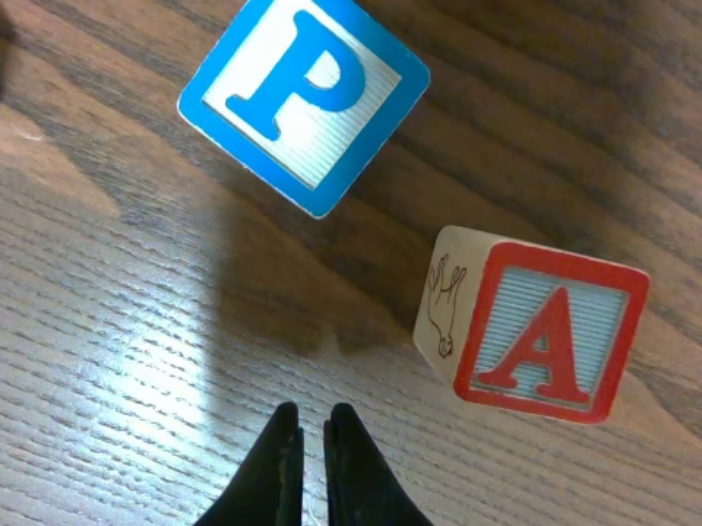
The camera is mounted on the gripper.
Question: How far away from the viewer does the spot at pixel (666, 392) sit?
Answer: 4.8 inches

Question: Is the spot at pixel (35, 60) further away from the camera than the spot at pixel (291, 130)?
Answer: yes

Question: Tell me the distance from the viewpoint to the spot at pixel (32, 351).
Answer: 4.1 inches

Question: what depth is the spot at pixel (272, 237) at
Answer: 4.2 inches

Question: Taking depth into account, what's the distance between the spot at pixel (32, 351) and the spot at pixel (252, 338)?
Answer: 2.0 inches

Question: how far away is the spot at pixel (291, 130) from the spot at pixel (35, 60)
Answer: 2.6 inches

